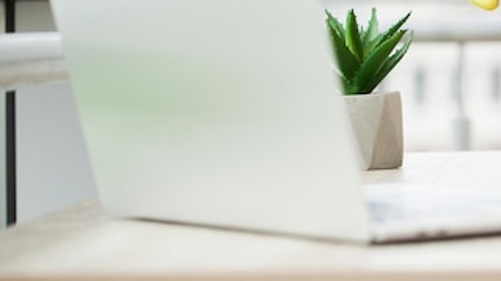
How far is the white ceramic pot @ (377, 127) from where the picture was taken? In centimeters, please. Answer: About 176.0 cm
